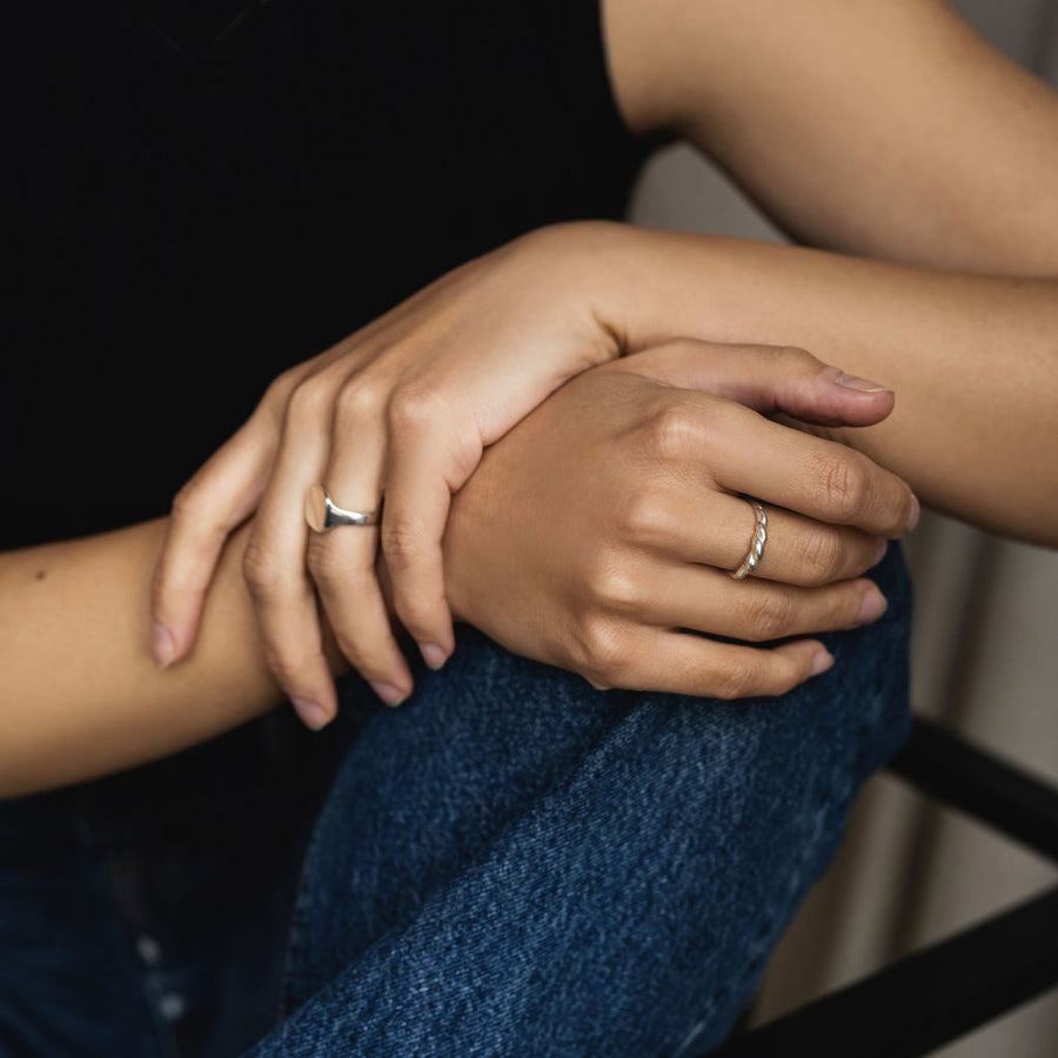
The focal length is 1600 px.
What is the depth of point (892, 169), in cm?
47.8
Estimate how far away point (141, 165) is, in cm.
51.3
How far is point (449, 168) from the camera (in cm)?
53.1
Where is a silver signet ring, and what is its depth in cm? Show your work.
Pixel: (334, 513)
Opposite edges: (305, 506), (379, 521)
Size in pixels = √((379 − 305)² + (521 − 506)²) = 76 px
True size ≈ 1.9 cm
Depth = focal length × true size / size in pixels = 1600 × 1.9 / 76 = 40.0 cm
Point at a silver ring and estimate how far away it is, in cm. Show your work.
Pixel: (754, 543)
Opposite edges: (745, 576), (762, 507)
Size in pixels = √((762 − 745)² + (576 − 507)²) = 71 px
True size ≈ 1.7 cm
Depth = focal length × true size / size in pixels = 1600 × 1.7 / 71 = 38.3 cm
